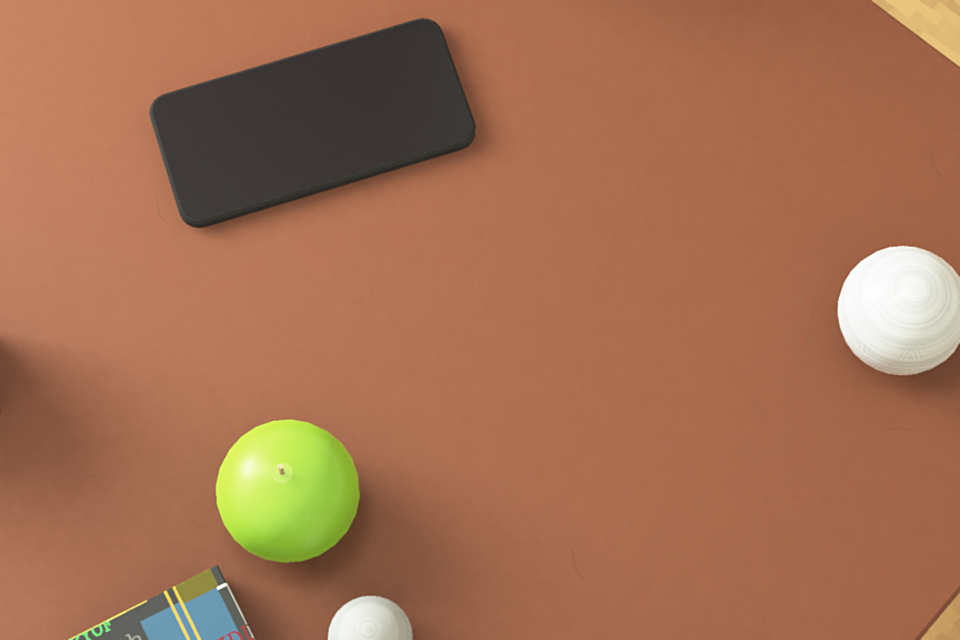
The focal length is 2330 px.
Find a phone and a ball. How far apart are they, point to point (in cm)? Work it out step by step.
Phone: pixel (311, 122), depth ≈ 120.3 cm
Ball: pixel (901, 310), depth ≈ 110.9 cm
Offset across the image ≈ 30.4 cm
Depth offset = 120.3 − 110.9 = 9.4 cm
Total distance = √(offset across the image² + depth offset²) = √(30.4² + 9.4²) = 31.8 cm
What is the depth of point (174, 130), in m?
1.20
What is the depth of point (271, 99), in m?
1.21
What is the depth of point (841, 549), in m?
1.13
